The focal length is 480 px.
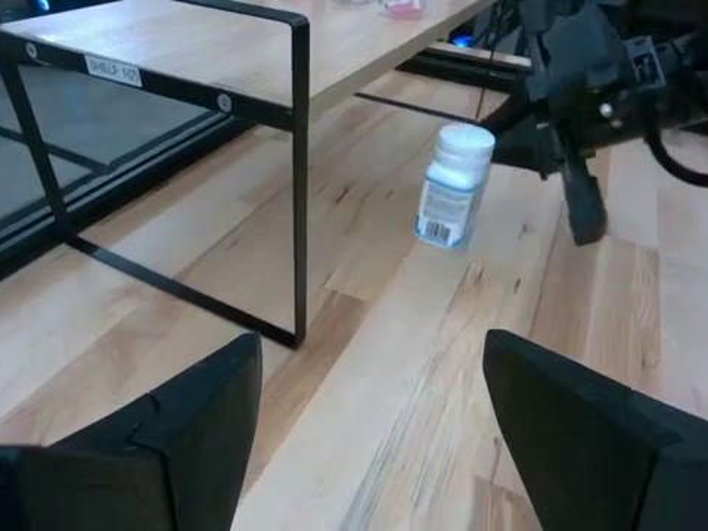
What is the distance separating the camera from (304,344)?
0.291 metres

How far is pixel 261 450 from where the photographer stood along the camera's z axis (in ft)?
0.770

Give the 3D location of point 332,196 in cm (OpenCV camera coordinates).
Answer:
(-2.0, -6.1, 42.7)

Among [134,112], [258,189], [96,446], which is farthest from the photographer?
[134,112]

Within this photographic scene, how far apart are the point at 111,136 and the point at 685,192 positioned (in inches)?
93.46

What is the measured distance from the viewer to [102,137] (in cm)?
223.3

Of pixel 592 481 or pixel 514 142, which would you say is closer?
pixel 592 481

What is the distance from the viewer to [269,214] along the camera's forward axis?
0.396 m

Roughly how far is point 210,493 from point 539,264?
34.4 cm

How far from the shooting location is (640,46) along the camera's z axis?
30.5 cm

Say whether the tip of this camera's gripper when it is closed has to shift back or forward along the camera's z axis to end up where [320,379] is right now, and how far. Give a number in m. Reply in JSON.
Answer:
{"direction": "forward", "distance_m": 0.161}

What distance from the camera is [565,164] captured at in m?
0.335

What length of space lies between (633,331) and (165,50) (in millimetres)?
332

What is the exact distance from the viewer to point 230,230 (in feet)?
1.229

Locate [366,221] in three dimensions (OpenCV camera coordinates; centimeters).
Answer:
(1.0, -3.6, 39.9)

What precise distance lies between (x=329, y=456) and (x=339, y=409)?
28 millimetres

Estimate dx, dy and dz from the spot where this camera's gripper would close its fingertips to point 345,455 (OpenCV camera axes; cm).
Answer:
(-0.9, 7.4, 12.7)

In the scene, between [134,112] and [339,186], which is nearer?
[339,186]

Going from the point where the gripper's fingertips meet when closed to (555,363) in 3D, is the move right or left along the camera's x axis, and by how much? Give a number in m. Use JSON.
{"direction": "right", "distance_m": 0.032}

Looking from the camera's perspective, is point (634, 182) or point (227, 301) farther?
point (634, 182)

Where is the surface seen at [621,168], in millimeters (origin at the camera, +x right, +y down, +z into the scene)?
(281, -101, 516)

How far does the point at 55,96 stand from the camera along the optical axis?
2573 mm

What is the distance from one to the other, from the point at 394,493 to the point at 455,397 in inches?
2.69

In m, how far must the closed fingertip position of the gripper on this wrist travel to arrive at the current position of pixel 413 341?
0.195

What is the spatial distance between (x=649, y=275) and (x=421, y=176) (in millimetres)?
209

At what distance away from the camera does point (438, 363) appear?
0.289 m

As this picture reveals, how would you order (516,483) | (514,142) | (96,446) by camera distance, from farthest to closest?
(514,142)
(516,483)
(96,446)
